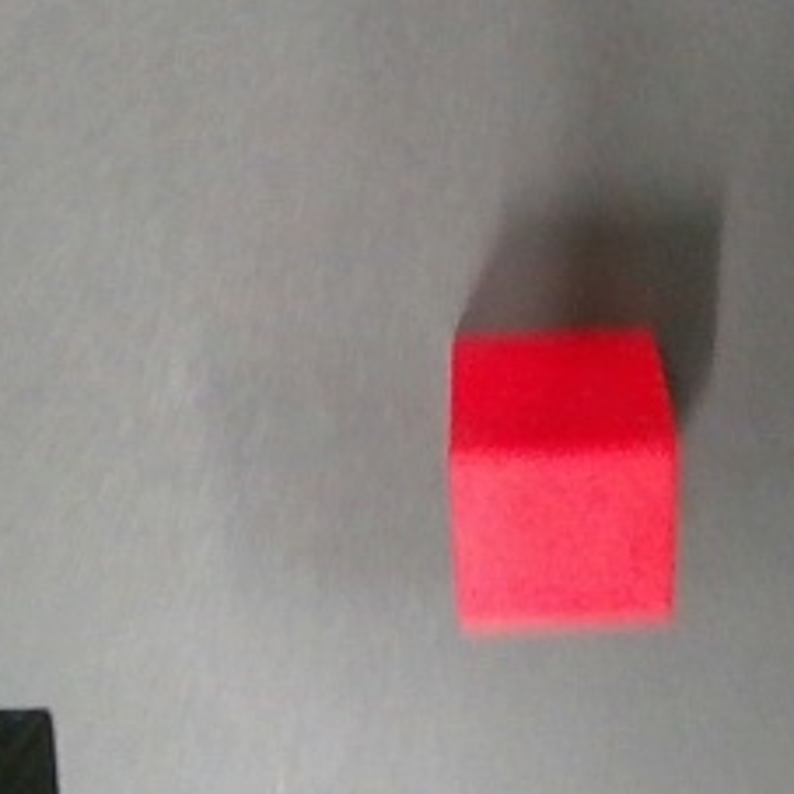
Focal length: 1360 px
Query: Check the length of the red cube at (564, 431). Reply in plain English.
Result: My estimate is 4.9cm.
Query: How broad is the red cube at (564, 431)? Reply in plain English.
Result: Around 3.3cm, I'd say.
